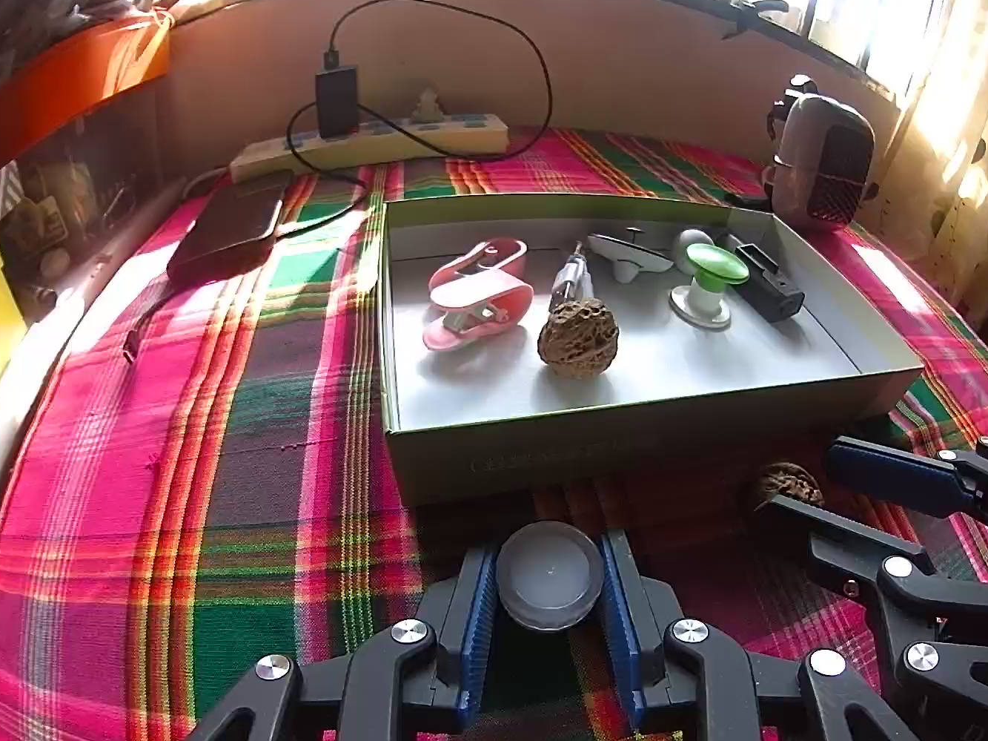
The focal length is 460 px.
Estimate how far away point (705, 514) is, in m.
0.146
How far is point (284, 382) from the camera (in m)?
0.160
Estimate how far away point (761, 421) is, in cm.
15.1
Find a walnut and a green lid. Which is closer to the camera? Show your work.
Walnut: pixel (577, 340), depth ~ 15.8 cm
Green lid: pixel (717, 270), depth ~ 19.2 cm
Depths: 15.8 < 19.2
Answer: walnut
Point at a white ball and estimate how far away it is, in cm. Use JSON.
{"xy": [692, 236], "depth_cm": 22.7}
